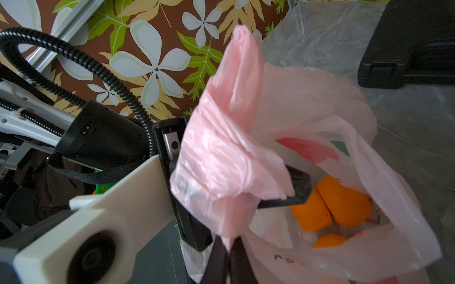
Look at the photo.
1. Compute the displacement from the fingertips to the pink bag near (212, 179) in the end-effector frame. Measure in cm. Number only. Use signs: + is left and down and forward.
[+0.7, -4.2, -0.5]
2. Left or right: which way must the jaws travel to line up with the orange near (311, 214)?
right
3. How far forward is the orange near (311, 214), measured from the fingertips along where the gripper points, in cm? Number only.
11.6
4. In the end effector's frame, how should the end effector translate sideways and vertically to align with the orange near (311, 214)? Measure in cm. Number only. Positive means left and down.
[-13.4, +12.1]
